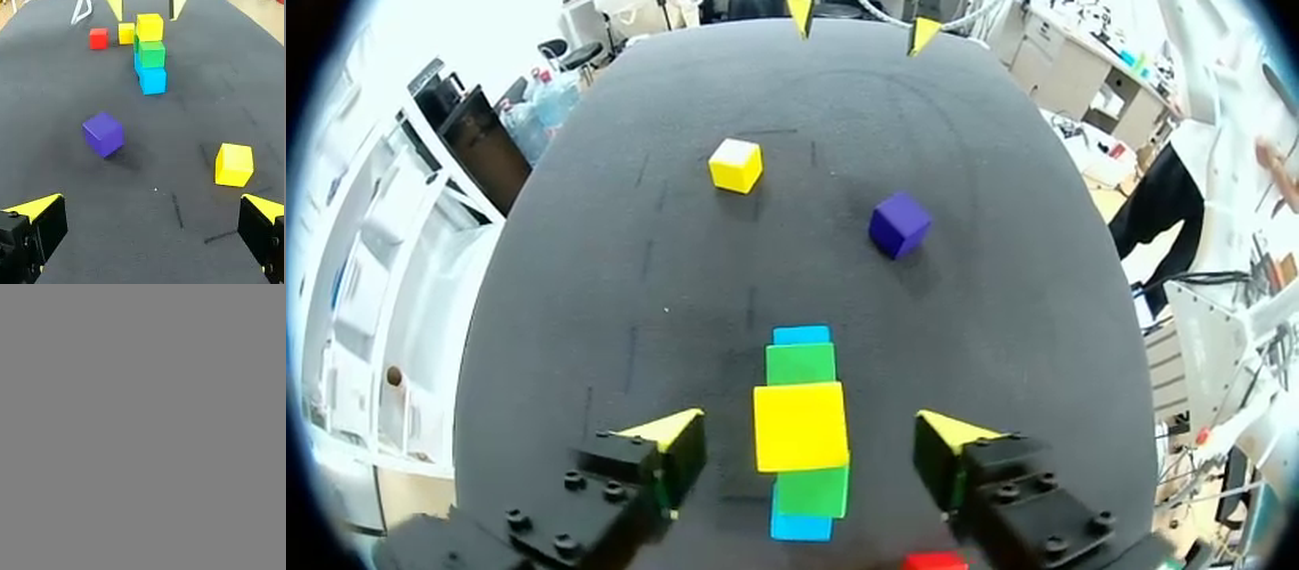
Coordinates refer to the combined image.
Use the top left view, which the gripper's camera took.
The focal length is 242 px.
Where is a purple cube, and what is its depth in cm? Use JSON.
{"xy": [102, 134], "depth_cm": 22.6}
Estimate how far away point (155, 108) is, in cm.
30.1
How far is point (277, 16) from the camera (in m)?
2.930
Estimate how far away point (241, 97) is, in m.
0.329
